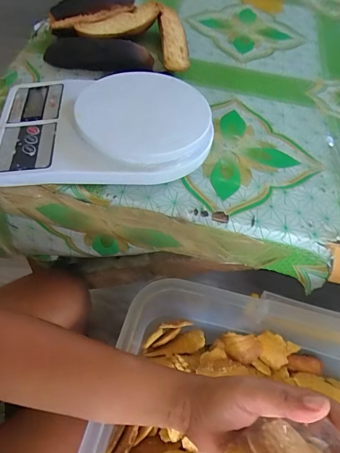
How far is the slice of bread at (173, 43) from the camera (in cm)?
46.9
